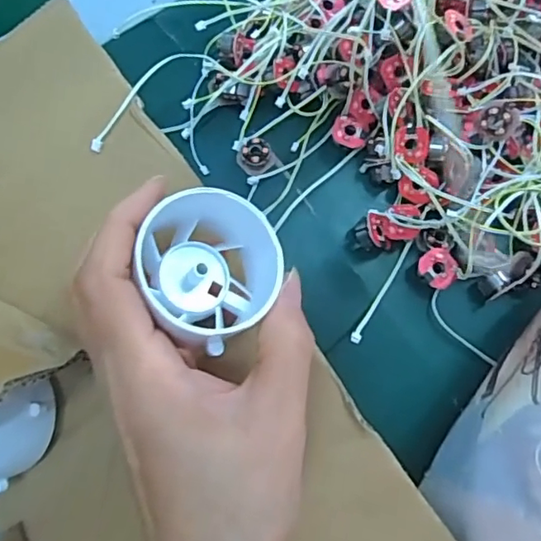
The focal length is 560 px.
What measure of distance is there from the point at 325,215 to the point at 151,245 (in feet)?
0.434

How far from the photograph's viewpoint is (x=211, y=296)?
207mm

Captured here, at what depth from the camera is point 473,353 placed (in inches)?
12.12

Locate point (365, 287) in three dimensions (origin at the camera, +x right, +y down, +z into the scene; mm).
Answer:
(50, 7, 307)

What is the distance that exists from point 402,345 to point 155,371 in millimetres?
173

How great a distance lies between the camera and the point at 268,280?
0.671 ft

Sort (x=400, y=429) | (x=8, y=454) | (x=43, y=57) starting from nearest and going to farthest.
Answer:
(x=8, y=454) < (x=43, y=57) < (x=400, y=429)

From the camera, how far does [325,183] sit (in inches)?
12.20

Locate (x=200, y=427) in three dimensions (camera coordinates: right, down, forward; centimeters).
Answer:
(-2.1, 4.5, 17.0)

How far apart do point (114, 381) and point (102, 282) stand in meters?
0.030

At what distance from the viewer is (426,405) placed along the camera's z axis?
301mm

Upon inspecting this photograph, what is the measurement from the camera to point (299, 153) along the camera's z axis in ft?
1.022

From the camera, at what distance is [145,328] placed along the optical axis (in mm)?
171

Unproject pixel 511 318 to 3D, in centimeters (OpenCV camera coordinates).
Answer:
(12.7, 2.3, 30.9)

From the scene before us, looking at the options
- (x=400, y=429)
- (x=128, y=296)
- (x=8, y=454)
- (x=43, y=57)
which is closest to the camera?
(x=128, y=296)

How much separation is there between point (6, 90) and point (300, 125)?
6.11 inches

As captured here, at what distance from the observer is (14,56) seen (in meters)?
0.248

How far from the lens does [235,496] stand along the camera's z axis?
173mm

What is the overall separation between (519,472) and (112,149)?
0.660 feet

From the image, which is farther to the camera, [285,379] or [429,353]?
[429,353]

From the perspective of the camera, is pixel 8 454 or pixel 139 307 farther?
pixel 8 454

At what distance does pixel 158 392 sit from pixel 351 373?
0.152 meters

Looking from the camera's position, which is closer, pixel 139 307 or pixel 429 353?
pixel 139 307
